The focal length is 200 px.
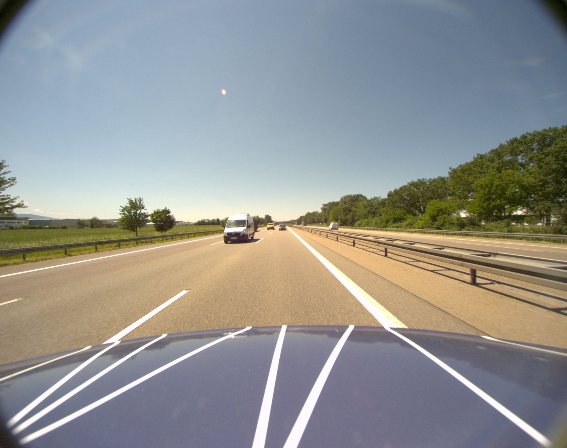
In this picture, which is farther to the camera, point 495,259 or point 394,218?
point 394,218

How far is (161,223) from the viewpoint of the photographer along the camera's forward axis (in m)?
32.6

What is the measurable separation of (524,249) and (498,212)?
64.8 feet

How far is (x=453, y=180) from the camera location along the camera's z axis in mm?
49214

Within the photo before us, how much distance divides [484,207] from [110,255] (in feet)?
141

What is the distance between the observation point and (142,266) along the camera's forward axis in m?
8.77

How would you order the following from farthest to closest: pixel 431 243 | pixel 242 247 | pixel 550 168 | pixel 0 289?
1. pixel 550 168
2. pixel 431 243
3. pixel 242 247
4. pixel 0 289

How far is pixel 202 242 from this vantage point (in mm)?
20528

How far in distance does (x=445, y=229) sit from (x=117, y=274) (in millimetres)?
38667

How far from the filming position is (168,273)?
7193mm

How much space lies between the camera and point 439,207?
33.3 metres

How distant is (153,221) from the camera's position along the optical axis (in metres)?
31.5

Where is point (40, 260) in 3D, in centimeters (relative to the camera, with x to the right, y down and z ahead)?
(-1361, 193, 1108)

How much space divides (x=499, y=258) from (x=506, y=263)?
177cm

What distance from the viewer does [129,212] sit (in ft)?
84.0

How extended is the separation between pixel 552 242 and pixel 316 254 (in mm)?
23670

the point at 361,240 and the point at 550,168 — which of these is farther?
the point at 550,168

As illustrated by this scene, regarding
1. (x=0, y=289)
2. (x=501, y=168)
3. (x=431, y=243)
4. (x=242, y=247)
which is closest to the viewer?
(x=0, y=289)

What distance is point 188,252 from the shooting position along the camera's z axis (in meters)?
13.1

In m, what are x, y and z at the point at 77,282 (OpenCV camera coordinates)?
(-6.75, 1.83, 6.48)

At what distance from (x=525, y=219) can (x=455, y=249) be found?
77.4 ft

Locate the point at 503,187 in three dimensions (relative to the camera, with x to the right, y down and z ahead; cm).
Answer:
(2927, -514, 2659)
